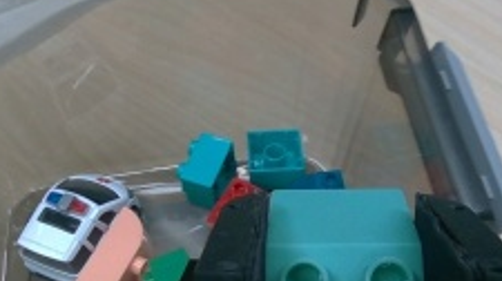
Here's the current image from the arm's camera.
Input: Would a 5 cm slot accommodate the blue block located at (208,172) widthwise?
Output: yep
Input: Camera-to-white police car range? (Unit: centimetres)
Output: 24.2
Input: What depth would a depth sensor at the camera report for the blue block located at (208,172)? (Unit: centimetres)
Output: 26.6
Input: So how far away from us is the teal block located at (342,241) in this picture? (Unit: centimetres)
Output: 9.3
Input: I need the length of the blue block located at (208,172). (Unit: centimetres)
Output: 4.1
